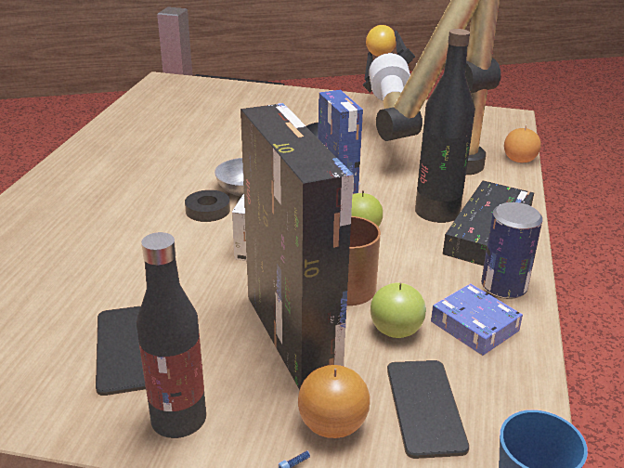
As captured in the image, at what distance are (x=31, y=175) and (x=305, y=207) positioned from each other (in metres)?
0.756

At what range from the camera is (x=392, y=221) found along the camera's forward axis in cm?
116.0

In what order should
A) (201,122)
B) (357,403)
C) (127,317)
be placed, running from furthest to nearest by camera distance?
1. (201,122)
2. (127,317)
3. (357,403)

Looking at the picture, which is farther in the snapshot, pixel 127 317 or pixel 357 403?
pixel 127 317

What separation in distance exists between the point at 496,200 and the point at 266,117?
0.489 metres

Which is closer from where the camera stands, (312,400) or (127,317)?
(312,400)

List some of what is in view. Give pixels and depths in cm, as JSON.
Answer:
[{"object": "box", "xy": [476, 318], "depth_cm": 90.4}, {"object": "can", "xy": [511, 250], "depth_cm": 94.1}, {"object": "bottle", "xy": [170, 344], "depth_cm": 70.5}, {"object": "phone", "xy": [426, 409], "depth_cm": 79.8}]

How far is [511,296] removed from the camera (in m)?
0.980

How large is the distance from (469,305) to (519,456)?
0.846 ft

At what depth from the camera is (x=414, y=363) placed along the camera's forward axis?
86.2 cm

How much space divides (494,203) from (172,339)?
0.629 m

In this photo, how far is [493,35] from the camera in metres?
1.189

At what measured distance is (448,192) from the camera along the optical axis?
1129mm

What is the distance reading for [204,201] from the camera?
1.189 metres

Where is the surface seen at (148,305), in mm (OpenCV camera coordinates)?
(-157, 69, 698)

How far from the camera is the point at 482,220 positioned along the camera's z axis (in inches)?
43.04

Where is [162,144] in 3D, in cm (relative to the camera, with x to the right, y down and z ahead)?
(-28.7, -17.2, 139.1)

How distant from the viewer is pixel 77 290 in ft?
3.262
